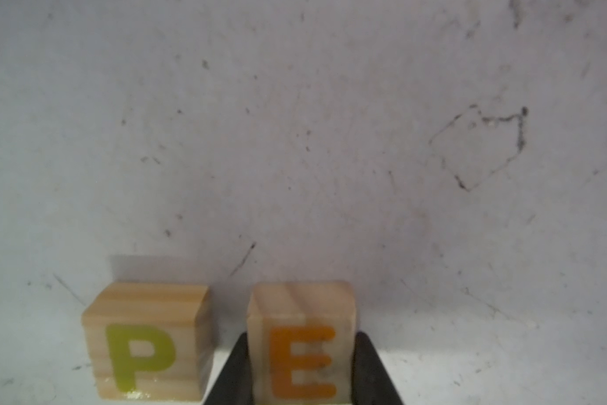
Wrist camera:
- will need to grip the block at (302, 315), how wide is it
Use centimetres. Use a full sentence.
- The width of the block at (302, 315) is 2.9 centimetres.
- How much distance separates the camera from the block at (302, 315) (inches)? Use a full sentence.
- The block at (302, 315) sits 3.2 inches from the camera.
